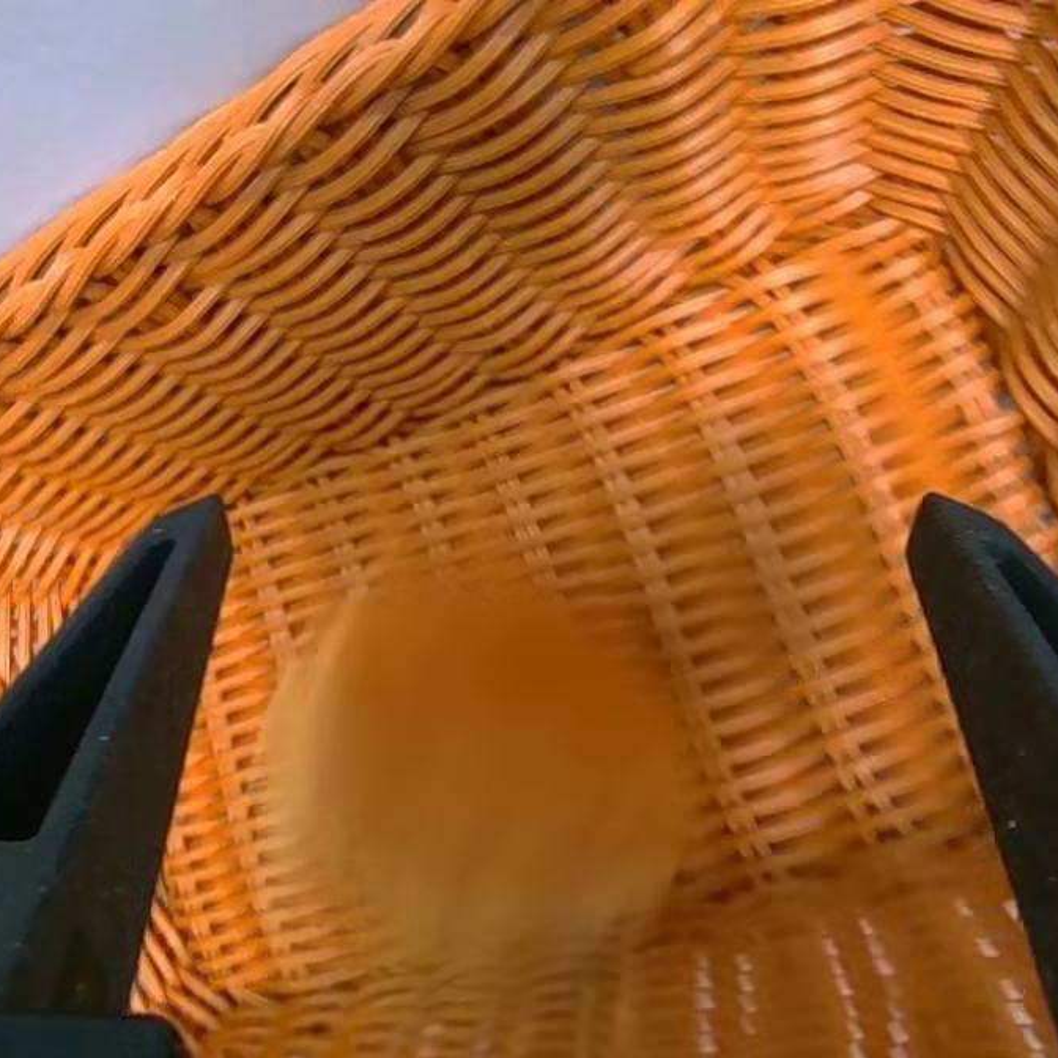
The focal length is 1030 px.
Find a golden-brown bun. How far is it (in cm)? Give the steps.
Position in the image: (476, 770)
Endpoints: (484, 581), (484, 991)
Apparent size = 991 − 581 = 410 px
True size ≈ 9.0 cm
Distance from the camera = focal length × true size ÷ apparent size = 1030 × 9.0 ÷ 410 = 22.6 cm
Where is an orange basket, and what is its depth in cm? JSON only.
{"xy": [721, 238], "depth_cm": 20.0}
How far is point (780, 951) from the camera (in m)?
0.19
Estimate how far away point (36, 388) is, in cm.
19.9
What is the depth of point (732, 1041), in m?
0.18
